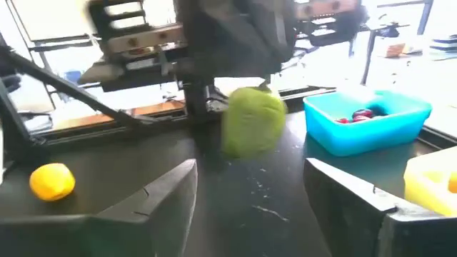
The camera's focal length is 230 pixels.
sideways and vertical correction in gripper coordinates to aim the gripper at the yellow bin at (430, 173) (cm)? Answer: right: 21.1 / down: 8.2
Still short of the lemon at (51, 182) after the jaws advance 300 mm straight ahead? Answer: no
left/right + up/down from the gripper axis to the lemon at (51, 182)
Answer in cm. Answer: left: 26.5 / down: 12.8
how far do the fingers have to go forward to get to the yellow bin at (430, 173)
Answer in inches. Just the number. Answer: 5.1
